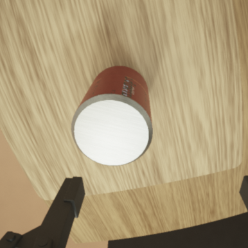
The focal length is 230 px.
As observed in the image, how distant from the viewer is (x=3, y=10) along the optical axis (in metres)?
0.255

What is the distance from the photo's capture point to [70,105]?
1.028ft

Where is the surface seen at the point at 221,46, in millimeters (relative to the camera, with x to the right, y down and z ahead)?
(122, -98, 264)

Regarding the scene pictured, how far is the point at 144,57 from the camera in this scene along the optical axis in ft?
0.912

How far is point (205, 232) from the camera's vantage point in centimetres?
60.3

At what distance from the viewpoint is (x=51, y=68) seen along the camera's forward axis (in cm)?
29.0

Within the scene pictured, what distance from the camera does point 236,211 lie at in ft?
1.314

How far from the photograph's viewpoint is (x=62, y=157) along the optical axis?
356 millimetres

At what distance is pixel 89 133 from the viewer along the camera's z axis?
20.4 cm

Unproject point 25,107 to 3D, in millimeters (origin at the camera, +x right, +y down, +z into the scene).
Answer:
(-144, -24, 319)

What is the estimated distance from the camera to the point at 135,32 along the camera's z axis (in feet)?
0.868

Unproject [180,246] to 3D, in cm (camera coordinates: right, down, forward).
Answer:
(15.6, 35.4, 59.3)
